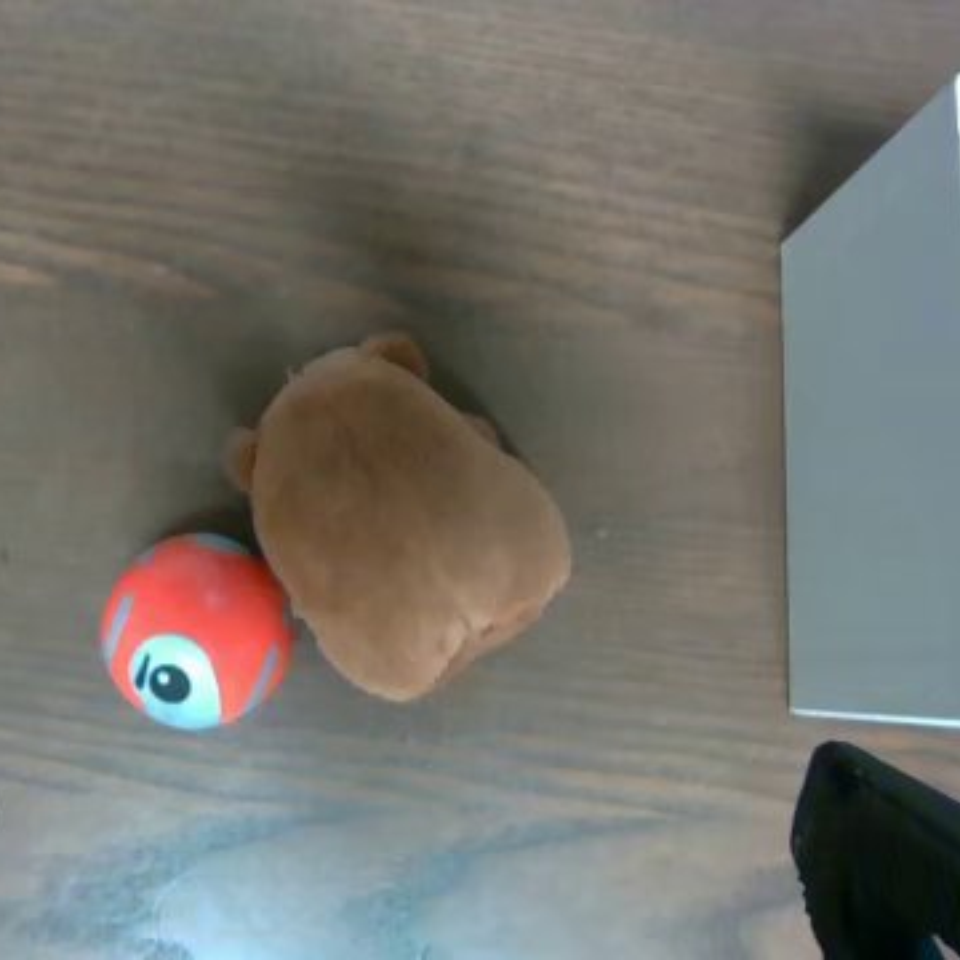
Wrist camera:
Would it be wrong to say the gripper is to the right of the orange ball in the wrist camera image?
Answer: no
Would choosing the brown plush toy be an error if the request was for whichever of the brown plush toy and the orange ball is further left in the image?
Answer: yes
